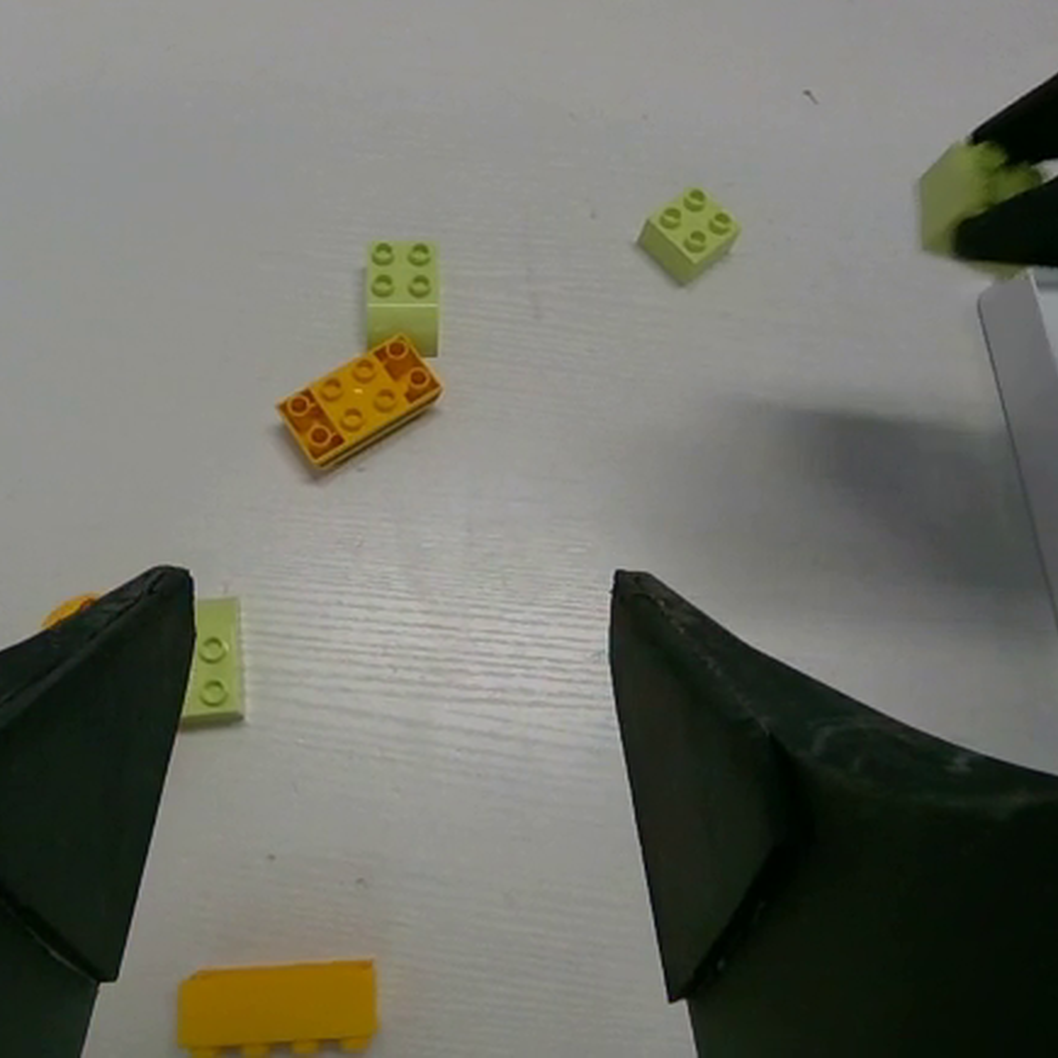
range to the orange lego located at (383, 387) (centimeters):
39.7
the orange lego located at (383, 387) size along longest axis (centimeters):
6.2
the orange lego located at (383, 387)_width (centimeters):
3.3
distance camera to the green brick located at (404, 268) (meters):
0.419
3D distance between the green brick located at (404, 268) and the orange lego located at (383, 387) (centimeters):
5.9
